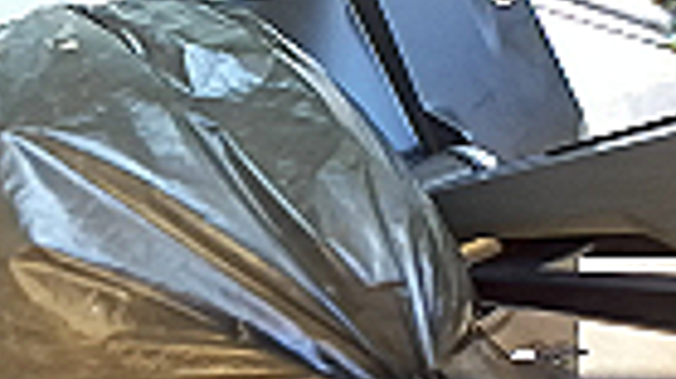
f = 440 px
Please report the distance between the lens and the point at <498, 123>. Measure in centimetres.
Close to 56.1 cm.
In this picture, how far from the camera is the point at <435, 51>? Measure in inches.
The depth is 21.7 in.
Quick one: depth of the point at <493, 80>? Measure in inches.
I'd say 22.6 in.
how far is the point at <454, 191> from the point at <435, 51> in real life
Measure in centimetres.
33.9 cm
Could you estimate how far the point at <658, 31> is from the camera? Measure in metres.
I'd say 1.117 m.
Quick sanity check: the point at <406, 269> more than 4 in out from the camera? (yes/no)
yes
